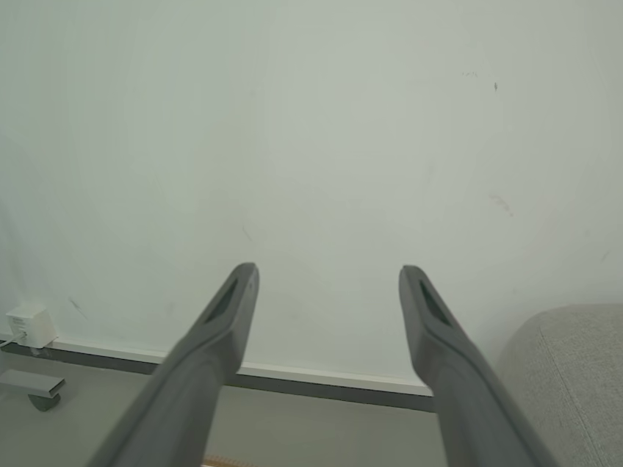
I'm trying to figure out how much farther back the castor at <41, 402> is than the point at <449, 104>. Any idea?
26.8 centimetres, approximately.
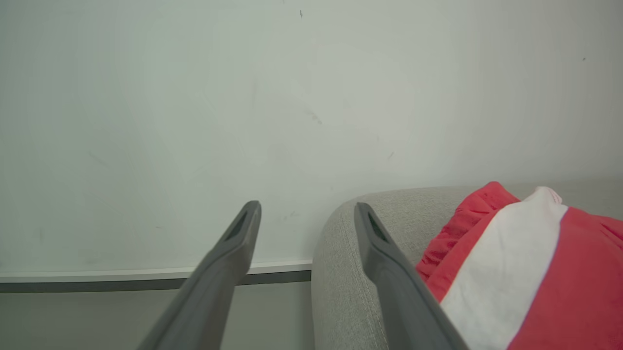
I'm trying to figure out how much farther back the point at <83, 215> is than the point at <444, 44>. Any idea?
10.2 centimetres, approximately.
